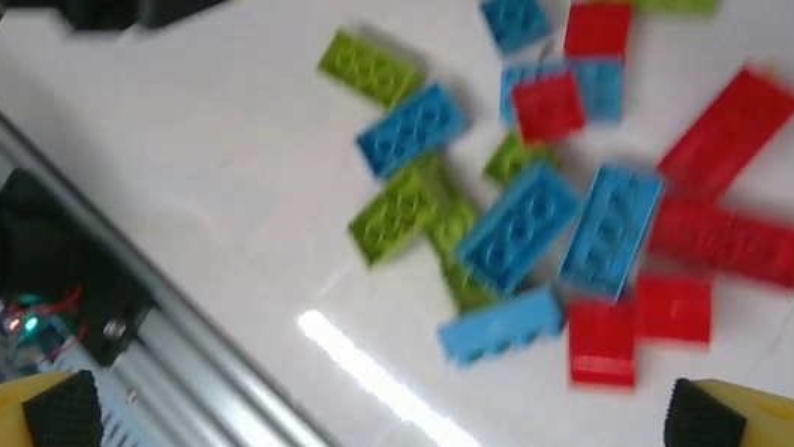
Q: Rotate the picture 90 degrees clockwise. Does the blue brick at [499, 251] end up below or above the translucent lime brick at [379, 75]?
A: Below.
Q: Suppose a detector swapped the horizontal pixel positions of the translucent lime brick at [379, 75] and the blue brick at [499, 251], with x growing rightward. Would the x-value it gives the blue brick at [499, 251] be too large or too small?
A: Too small.
